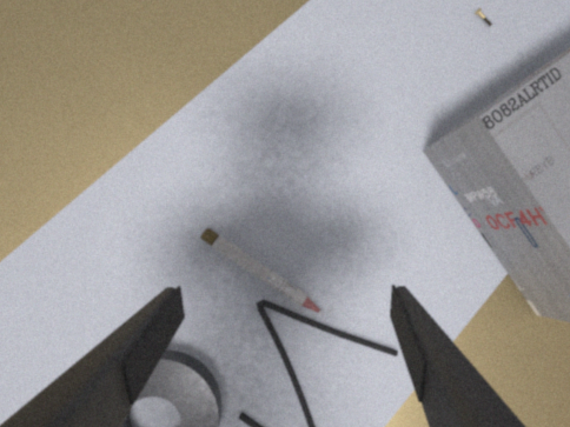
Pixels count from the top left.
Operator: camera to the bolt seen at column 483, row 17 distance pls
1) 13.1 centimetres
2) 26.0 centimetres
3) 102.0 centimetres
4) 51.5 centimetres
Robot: 2
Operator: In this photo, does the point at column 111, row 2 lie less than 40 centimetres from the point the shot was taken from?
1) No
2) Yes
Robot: 2
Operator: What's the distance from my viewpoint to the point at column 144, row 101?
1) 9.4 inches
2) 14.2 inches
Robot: 1
